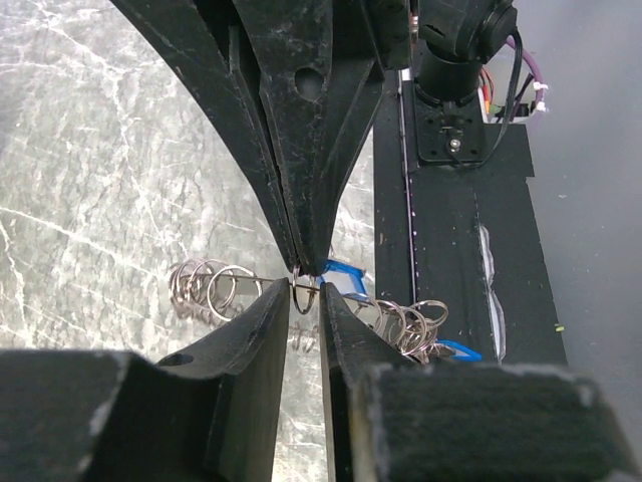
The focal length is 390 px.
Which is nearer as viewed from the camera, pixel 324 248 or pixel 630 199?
pixel 324 248

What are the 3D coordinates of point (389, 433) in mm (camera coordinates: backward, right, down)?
(-30, 5, 15)

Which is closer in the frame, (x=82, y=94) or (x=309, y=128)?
(x=309, y=128)

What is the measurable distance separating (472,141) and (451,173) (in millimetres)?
42

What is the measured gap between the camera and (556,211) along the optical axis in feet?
1.215

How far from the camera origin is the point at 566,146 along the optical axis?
0.398 metres

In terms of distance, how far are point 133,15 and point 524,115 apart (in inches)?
16.93

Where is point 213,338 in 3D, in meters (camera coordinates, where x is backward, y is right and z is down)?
(-0.089, -0.024, 0.022)

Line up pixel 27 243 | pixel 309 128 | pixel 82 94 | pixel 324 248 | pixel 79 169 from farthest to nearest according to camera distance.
pixel 82 94, pixel 79 169, pixel 27 243, pixel 324 248, pixel 309 128

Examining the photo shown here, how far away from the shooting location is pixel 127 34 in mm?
528

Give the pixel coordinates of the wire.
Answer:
[259, 279]

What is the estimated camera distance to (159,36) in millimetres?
90

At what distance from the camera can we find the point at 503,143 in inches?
15.89

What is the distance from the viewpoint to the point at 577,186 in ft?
1.244

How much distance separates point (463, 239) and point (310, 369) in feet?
0.601

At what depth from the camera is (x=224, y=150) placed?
17.11 inches

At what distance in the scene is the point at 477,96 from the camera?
16.66 inches

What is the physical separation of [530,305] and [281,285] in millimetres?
282
